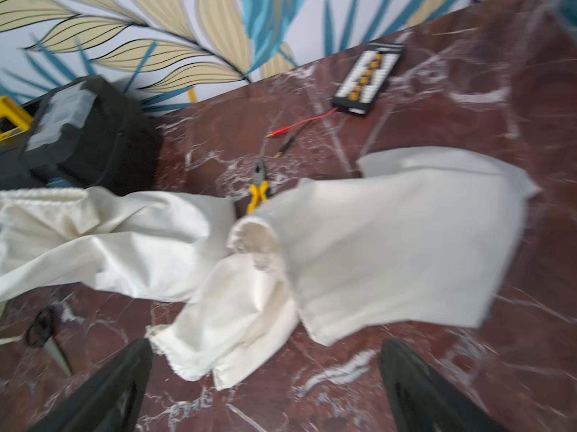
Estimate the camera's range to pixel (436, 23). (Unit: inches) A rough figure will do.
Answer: 18 in
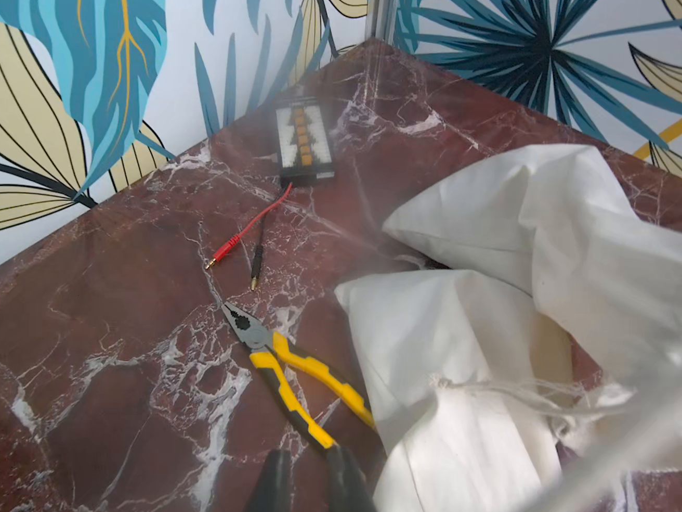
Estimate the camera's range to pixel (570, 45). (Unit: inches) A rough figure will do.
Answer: 20 in
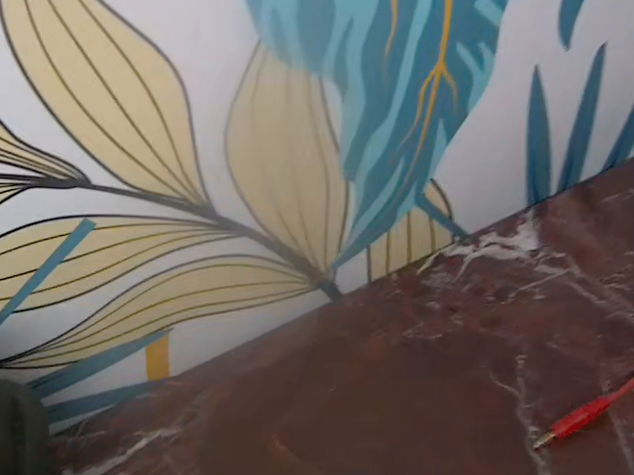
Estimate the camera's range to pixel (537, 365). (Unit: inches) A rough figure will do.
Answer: 18 in
